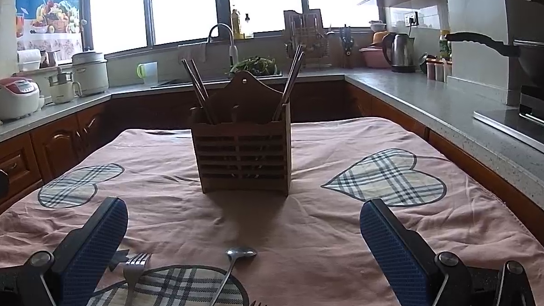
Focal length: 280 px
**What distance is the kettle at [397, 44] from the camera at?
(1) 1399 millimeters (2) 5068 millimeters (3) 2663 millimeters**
(1)

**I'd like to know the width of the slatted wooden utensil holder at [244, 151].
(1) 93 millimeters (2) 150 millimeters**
(2)

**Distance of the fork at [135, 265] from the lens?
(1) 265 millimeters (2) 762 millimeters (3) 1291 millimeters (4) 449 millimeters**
(1)

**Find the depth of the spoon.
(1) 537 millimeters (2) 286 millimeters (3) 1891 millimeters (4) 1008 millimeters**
(2)

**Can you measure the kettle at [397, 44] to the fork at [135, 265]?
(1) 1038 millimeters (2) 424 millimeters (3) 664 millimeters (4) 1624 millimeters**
(4)

